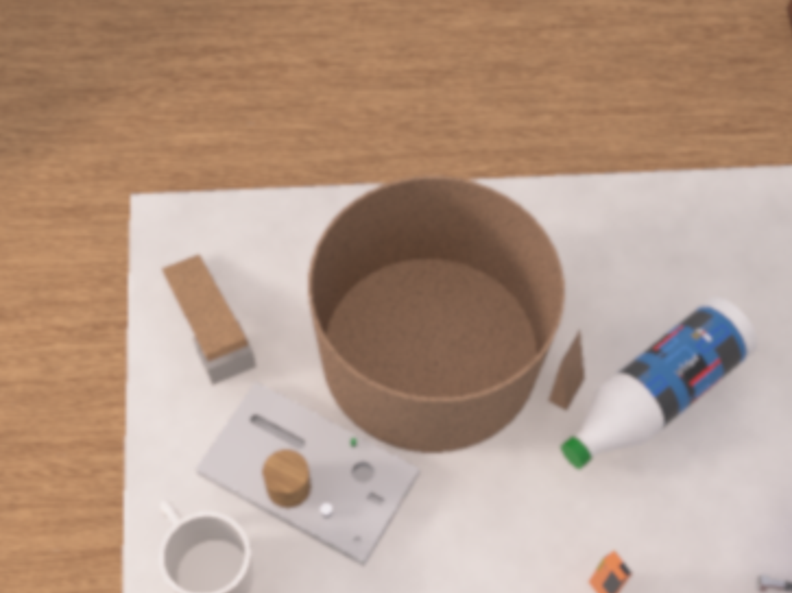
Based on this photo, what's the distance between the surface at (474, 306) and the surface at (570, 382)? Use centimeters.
About 13.7 cm.

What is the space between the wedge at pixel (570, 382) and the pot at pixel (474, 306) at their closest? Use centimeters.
About 1.4 cm.

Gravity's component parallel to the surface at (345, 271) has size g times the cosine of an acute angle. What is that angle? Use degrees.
About 3 degrees.

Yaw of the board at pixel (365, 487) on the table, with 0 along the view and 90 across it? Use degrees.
About 62 degrees.

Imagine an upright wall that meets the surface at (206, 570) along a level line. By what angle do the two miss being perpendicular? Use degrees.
About 0 degrees.

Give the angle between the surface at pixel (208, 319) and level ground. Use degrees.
About 20 degrees.

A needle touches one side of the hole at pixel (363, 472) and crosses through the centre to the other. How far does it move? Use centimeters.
About 2.2 cm.

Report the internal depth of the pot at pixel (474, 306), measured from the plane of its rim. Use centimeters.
About 13.6 cm.

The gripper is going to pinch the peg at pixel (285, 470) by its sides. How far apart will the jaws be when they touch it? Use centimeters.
About 4.2 cm.

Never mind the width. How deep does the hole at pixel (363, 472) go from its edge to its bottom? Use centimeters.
About 1.4 cm.

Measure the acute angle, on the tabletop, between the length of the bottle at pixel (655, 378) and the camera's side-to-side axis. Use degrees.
About 40 degrees.

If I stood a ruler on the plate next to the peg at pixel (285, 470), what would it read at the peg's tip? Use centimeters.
About 4.4 cm.

